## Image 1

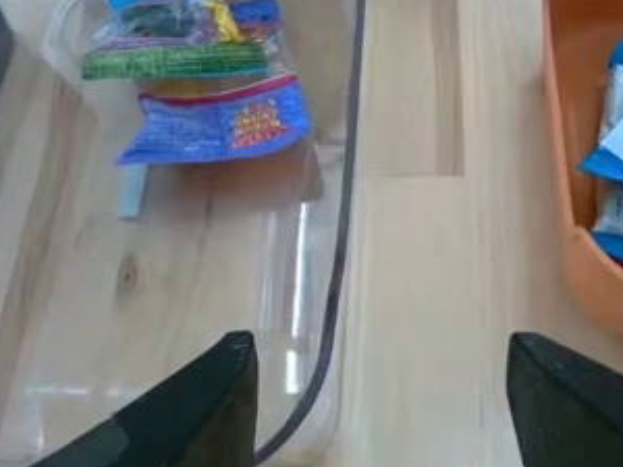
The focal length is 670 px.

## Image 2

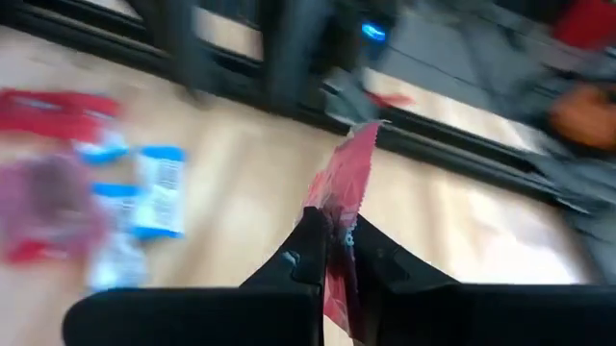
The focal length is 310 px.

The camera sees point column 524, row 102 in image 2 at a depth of 98.5 inches.
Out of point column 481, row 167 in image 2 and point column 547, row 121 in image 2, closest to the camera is point column 481, row 167 in image 2.
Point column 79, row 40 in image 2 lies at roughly 13.6 inches from the camera.
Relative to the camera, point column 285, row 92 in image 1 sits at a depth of 10.6 inches.
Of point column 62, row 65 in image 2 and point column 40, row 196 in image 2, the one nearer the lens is point column 40, row 196 in image 2.
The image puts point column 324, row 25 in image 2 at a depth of 11.2 inches.
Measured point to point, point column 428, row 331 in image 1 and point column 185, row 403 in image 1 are 6.5 inches apart.
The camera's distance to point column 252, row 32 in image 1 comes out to 11.5 inches.
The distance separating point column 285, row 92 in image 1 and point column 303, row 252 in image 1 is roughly 2.6 inches.
